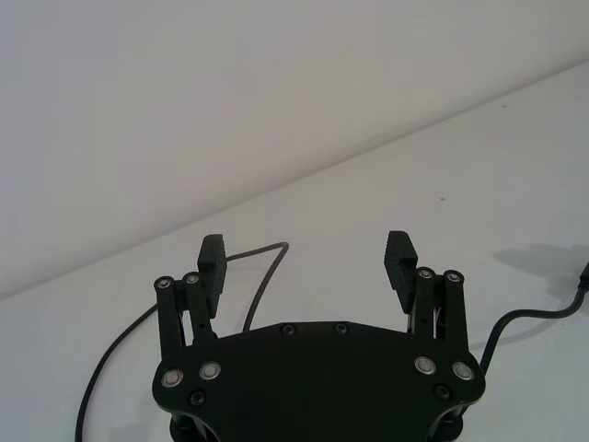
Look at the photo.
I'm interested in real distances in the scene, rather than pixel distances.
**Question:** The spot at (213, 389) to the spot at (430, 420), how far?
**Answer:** approx. 2.3 inches

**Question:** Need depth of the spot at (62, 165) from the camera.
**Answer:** approx. 17.3 inches

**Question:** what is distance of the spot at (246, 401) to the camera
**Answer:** approx. 3.9 inches

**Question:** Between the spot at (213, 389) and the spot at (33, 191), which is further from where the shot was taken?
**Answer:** the spot at (33, 191)

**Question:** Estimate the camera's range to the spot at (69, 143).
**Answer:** approx. 16.8 inches

